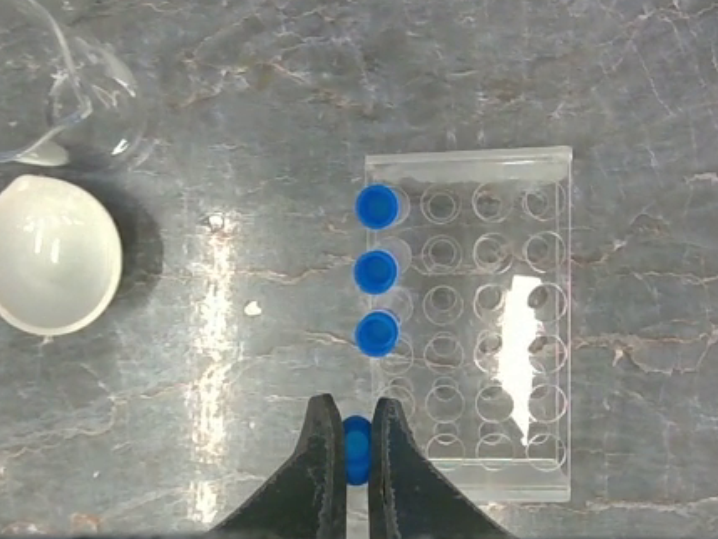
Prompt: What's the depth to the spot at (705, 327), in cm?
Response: 26.5 centimeters

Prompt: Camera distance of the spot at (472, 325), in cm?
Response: 27.6 centimeters

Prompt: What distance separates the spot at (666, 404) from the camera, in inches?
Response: 10.5 inches

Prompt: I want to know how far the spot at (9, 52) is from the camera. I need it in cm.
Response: 24.8 centimeters

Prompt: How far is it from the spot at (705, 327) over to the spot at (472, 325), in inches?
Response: 3.8 inches

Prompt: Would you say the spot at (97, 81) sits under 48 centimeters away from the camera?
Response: Yes

